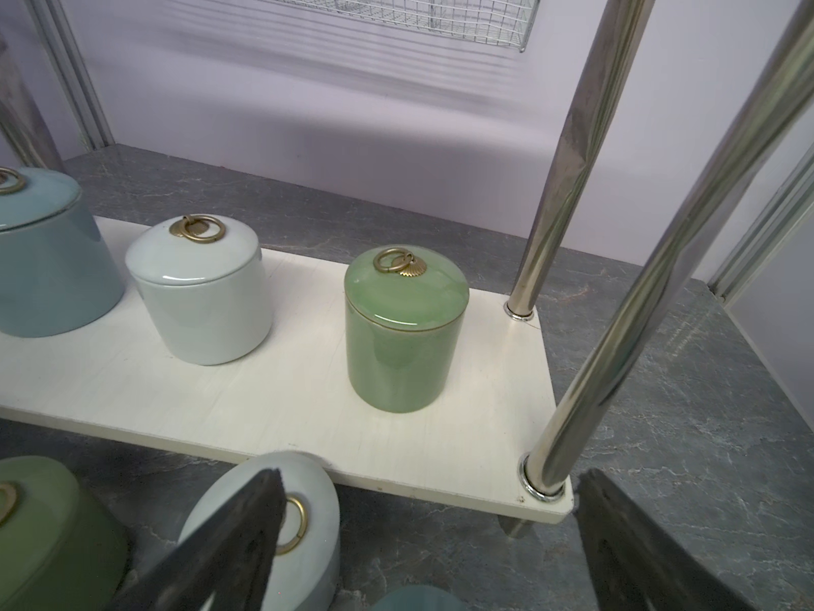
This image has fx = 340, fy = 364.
up or down in the picture so the gripper points at the white glossy ceramic canister at <194, 264>
Reply in plain English.

Looks like up.

How far off is the olive green tea canister at <408, 294> from the hand's fingertips? Reply in plain English.

The olive green tea canister at <408, 294> is 12 centimeters away.

How far ahead of your fingertips is the white glossy ceramic canister at <194, 264>, counting only the way the gripper faces? Reply in plain English.

Around 13 centimeters forward.

Operator question: is the white glossy ceramic canister at <194, 264> to the gripper's left in this view? True or false?

True

